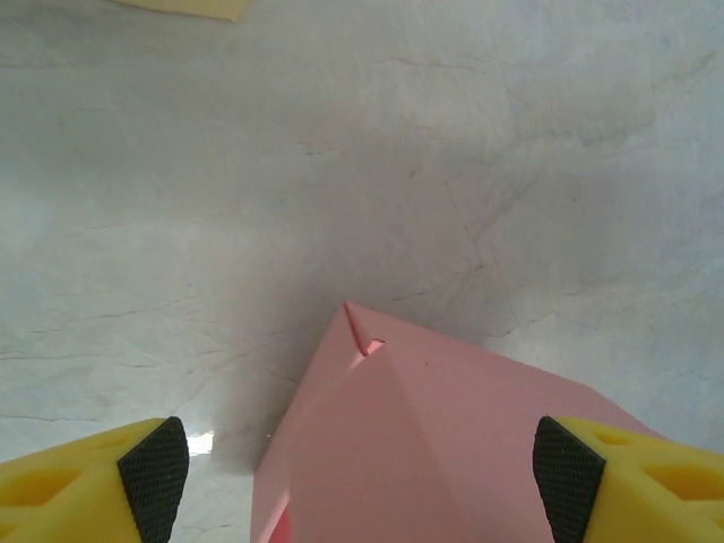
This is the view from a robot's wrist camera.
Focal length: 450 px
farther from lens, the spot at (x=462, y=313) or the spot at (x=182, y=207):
The spot at (x=462, y=313)
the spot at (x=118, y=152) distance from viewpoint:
16.3 cm
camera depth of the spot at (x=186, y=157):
17.5 cm
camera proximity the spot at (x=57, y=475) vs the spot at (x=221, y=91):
The spot at (x=57, y=475)
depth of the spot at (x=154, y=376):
18.3 cm
